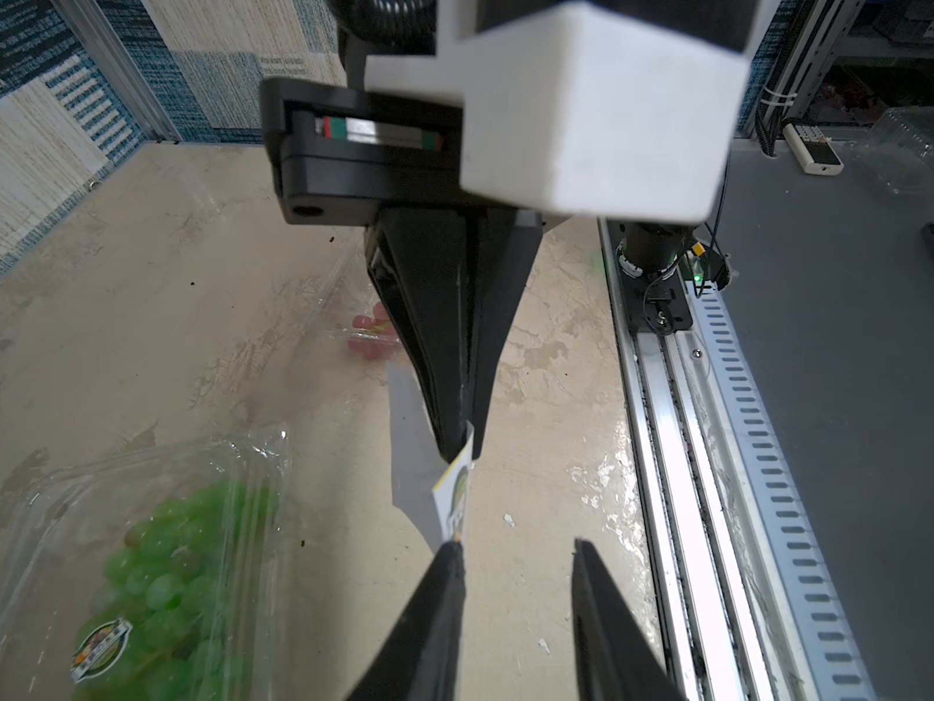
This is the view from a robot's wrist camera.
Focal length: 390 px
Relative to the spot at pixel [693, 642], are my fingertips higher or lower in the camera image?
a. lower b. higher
b
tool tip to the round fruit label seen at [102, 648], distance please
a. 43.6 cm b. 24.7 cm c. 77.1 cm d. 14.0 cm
b
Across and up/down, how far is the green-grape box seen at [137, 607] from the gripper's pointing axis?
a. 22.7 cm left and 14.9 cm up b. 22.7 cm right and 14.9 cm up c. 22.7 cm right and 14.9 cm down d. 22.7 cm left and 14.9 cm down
d
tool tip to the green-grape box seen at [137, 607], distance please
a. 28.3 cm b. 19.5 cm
a
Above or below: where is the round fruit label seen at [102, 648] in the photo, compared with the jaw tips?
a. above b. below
b
